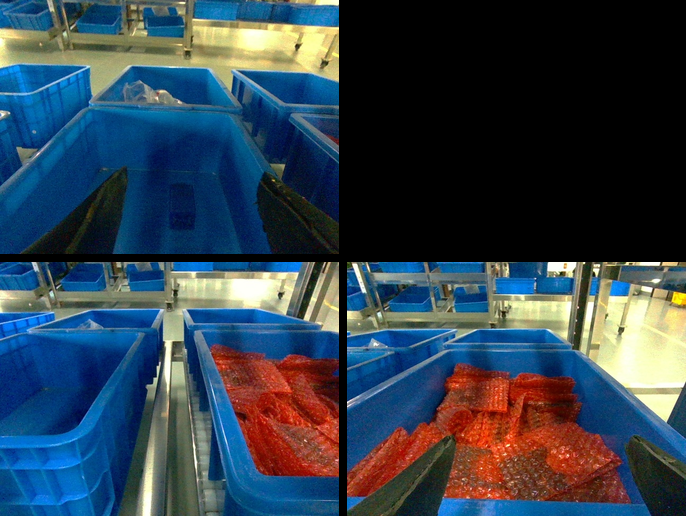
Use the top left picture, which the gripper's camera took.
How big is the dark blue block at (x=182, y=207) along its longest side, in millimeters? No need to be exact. 82 millimeters
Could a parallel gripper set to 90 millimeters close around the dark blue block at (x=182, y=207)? yes
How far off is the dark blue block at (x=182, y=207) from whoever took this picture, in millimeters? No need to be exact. 367 millimeters
